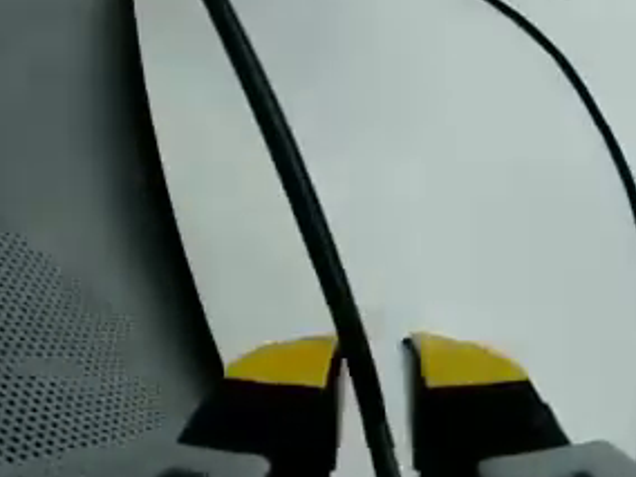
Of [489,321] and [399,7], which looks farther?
[399,7]

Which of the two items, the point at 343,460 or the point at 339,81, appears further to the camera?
the point at 339,81

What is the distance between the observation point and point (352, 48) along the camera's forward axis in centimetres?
29.4

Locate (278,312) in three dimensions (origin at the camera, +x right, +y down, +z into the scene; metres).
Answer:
(-0.020, 0.038, 0.241)

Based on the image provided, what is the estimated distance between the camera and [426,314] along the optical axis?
0.24m

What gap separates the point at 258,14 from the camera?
0.30 m

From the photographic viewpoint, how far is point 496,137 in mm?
280

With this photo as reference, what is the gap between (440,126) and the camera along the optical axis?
0.28 m

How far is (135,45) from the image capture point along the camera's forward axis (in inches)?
12.03

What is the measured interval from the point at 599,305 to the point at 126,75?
0.34 metres

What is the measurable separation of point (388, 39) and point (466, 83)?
0.06m

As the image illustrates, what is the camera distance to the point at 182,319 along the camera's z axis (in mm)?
245

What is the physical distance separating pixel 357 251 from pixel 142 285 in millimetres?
115

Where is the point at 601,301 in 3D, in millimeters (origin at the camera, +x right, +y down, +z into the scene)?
(168, 46, 250)

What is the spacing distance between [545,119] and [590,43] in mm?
105

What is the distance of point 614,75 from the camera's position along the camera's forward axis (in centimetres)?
30.5

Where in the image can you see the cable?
(274, 126)

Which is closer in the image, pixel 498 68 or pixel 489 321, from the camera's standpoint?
pixel 489 321
